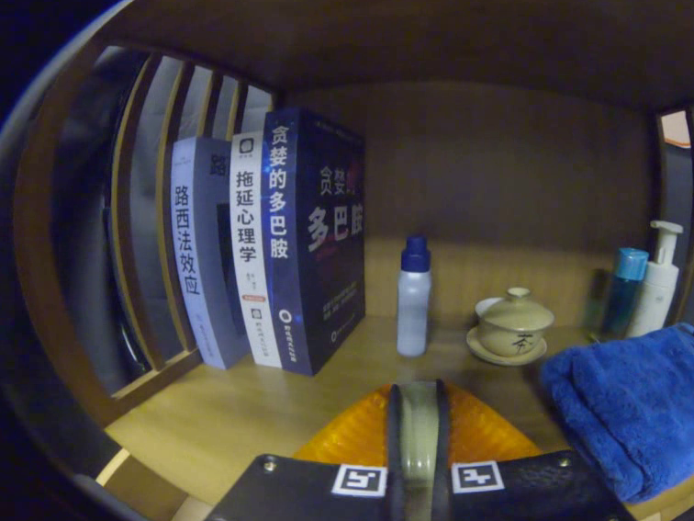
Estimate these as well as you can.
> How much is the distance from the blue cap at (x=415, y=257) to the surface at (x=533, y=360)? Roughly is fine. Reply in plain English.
The distance separating the blue cap at (x=415, y=257) and the surface at (x=533, y=360) is roughly 18 centimetres.
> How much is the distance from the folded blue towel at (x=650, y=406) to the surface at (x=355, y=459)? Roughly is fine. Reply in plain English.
The distance separating the folded blue towel at (x=650, y=406) and the surface at (x=355, y=459) is roughly 19 centimetres.
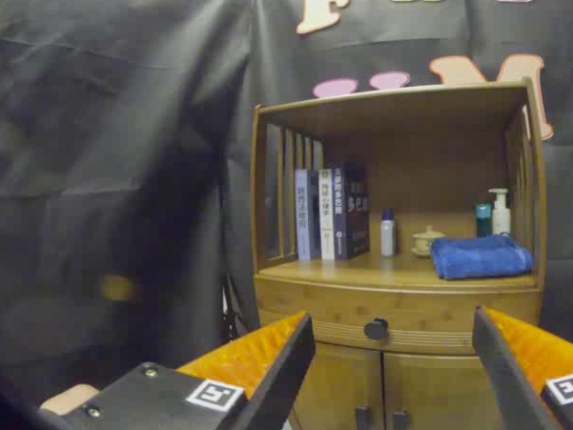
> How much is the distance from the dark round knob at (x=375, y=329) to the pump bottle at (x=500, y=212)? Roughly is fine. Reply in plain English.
The distance separating the dark round knob at (x=375, y=329) and the pump bottle at (x=500, y=212) is roughly 44 centimetres.
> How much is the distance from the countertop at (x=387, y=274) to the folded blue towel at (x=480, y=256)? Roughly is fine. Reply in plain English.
The distance separating the countertop at (x=387, y=274) and the folded blue towel at (x=480, y=256) is roughly 19 centimetres.
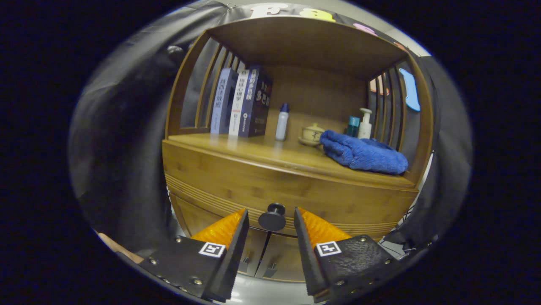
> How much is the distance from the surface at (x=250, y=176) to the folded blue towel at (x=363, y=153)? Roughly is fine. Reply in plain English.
The distance separating the surface at (x=250, y=176) and the folded blue towel at (x=363, y=153) is roughly 19 centimetres.
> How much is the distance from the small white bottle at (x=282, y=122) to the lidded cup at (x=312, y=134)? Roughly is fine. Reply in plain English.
The distance separating the small white bottle at (x=282, y=122) and the lidded cup at (x=312, y=134) is roughly 11 centimetres.
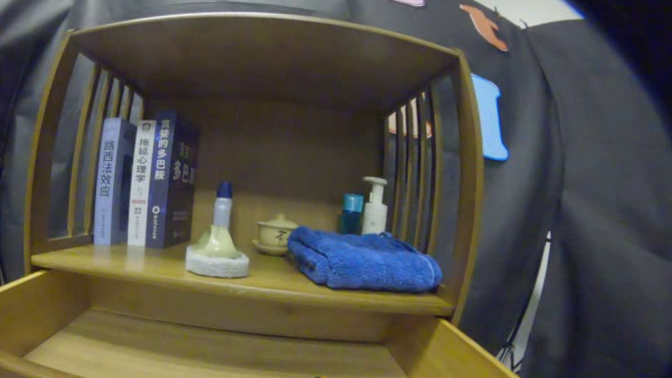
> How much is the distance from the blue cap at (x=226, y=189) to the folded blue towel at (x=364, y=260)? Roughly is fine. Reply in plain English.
The distance separating the blue cap at (x=226, y=189) and the folded blue towel at (x=364, y=260) is roughly 31 centimetres.
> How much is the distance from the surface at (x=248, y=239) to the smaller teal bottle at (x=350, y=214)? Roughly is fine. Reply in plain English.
The distance separating the surface at (x=248, y=239) and the smaller teal bottle at (x=350, y=214) is roughly 22 centimetres.
